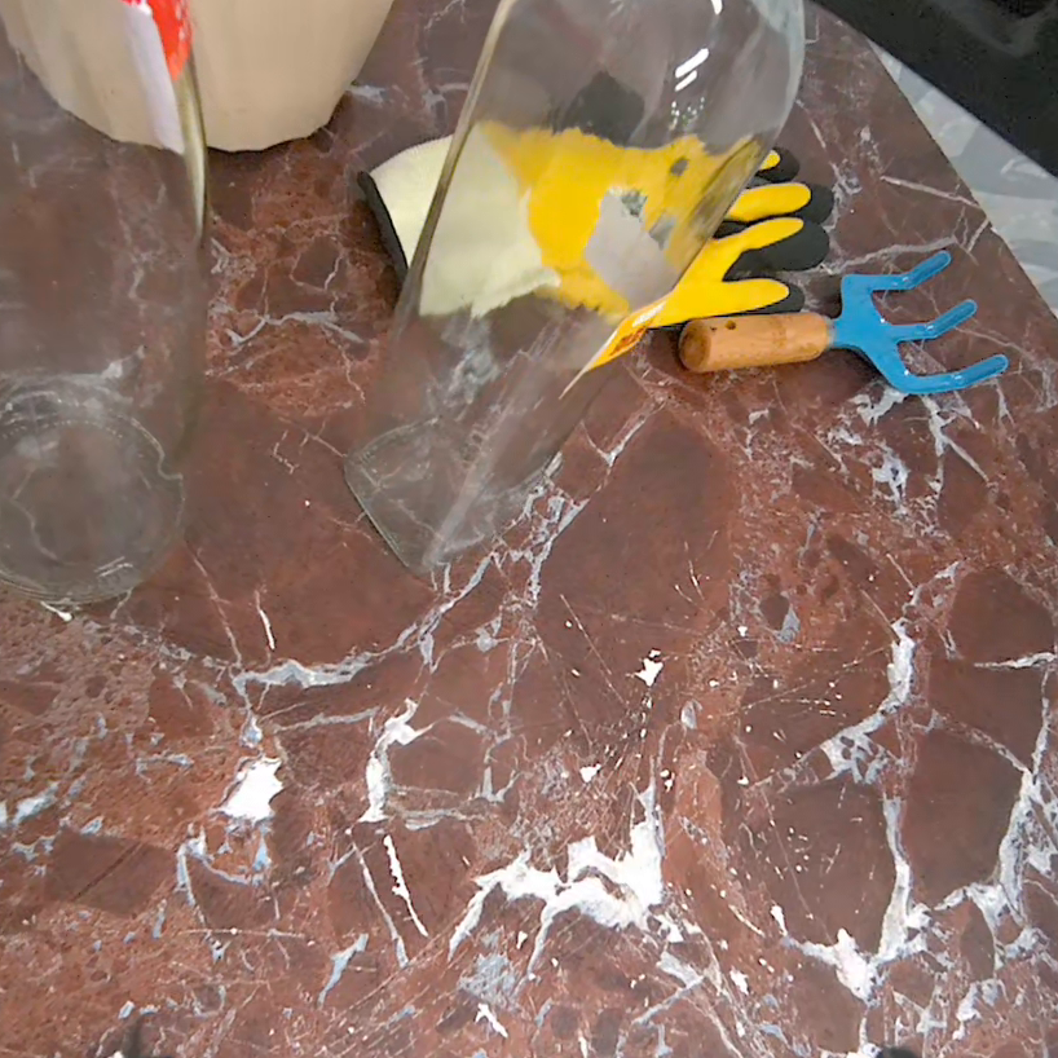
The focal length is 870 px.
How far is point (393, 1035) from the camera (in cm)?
26.7
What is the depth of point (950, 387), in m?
0.483
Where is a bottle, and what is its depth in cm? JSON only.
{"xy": [646, 42], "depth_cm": 17.1}
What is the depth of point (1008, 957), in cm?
36.3
